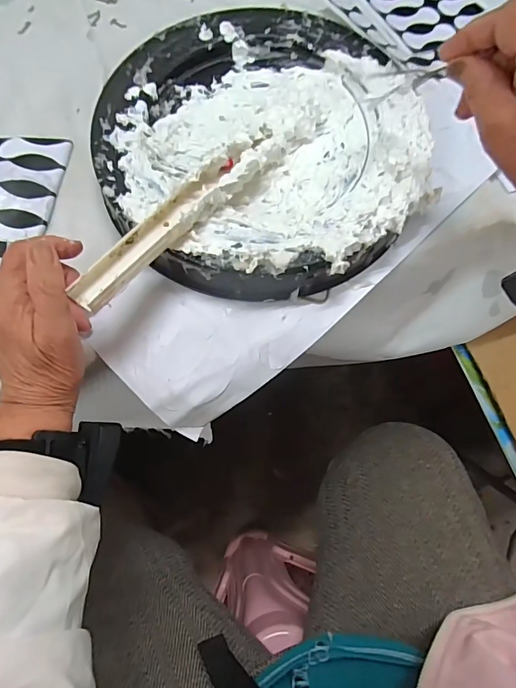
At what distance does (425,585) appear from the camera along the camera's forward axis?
1.277 ft

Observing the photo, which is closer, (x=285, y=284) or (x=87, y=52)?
(x=285, y=284)

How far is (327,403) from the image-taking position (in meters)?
1.031

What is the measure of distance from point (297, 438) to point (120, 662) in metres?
0.673

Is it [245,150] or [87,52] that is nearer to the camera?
[245,150]

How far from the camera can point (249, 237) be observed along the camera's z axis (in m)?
0.325

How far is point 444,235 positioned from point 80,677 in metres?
0.404

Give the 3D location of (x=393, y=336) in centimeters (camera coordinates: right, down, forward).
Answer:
(14.7, -0.8, 47.0)

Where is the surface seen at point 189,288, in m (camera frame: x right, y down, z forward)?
(-0.056, -0.045, 0.353)

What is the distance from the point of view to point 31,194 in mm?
376

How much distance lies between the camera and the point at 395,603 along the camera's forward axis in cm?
38.5

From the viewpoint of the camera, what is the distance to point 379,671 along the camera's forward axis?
299mm

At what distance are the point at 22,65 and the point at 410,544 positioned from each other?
613mm

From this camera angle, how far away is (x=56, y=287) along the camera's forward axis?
0.271 metres

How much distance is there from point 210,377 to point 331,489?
265 mm

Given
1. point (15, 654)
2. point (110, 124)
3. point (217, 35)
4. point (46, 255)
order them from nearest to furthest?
point (15, 654) < point (46, 255) < point (110, 124) < point (217, 35)

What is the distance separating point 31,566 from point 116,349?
16.1 centimetres

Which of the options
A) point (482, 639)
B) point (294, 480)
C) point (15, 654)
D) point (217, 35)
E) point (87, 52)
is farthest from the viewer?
point (294, 480)

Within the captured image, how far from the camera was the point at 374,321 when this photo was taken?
0.423m

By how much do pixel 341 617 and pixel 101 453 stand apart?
0.274 m

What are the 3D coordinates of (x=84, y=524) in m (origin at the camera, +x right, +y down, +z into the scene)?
(-0.108, 0.113, 0.266)

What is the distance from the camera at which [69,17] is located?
1.512ft
